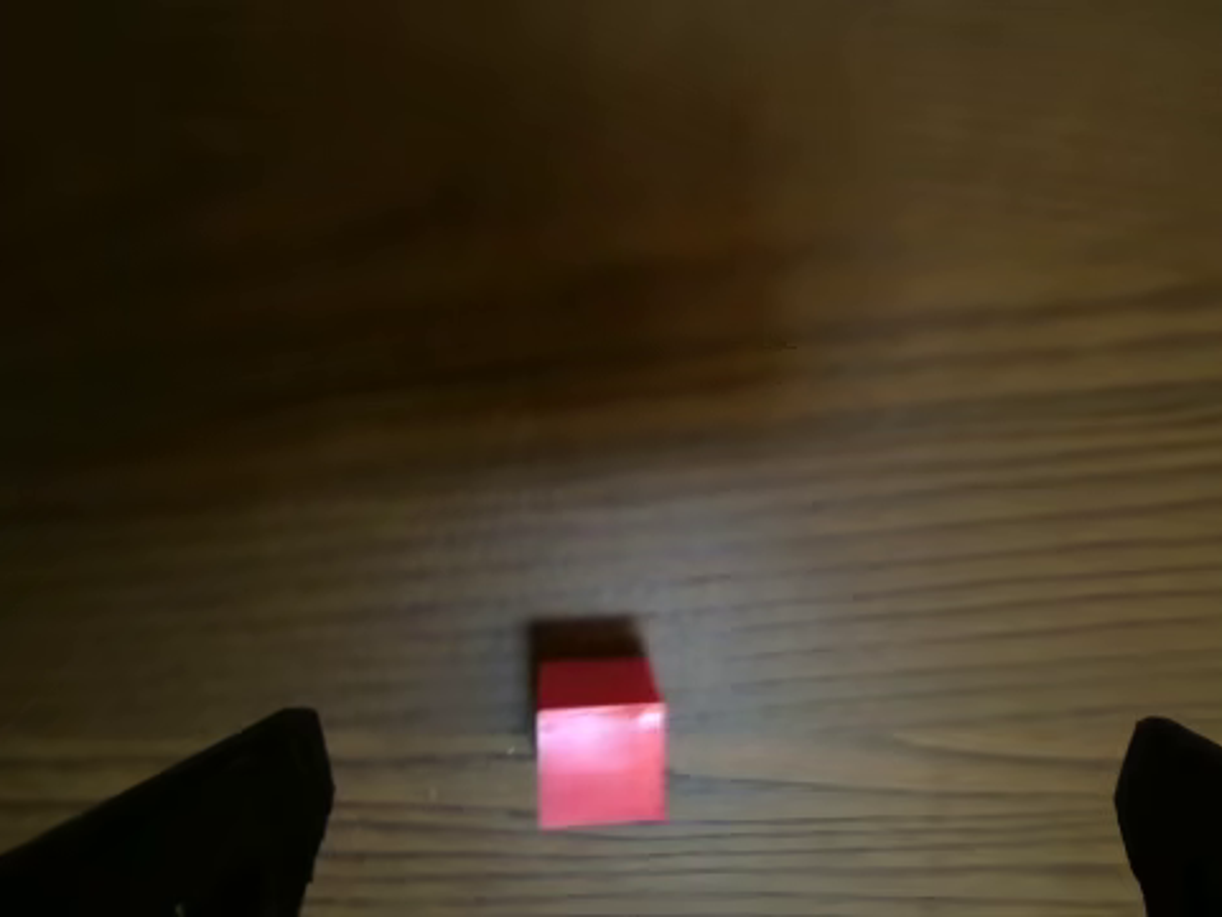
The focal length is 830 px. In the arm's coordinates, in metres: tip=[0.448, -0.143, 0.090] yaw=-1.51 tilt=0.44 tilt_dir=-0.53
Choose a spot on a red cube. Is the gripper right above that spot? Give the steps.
Red cube: pixel (596, 691)
Going straight down, the gripper lands at: (633, 571)
Offset right in the image ≈ -0.009 m
Offset up in the image ≈ -0.022 m
Image right, in the arm's axes = (cos(yaw), sin(yaw)) = (cos(-1.51), sin(-1.51)) = (0.061, -0.998)
Image up, in the arm's axes = (-sin(yaw), cos(yaw)) = (0.998, 0.061)
Move = offset right × image right + offset up × image up = -0.009 × (0.061, -0.998) + (-0.022) × (0.998, 0.061) = (-0.023, 0.008) m
Target = tip + move = (0.448, -0.143) + (-0.023, 0.008) = (0.425, -0.135) m
Length of the move = √((-0.023)² + 0.008²) = 0.024 m
Lined up (within 0.02 m)? 0.024 ≥ 0.02, so no
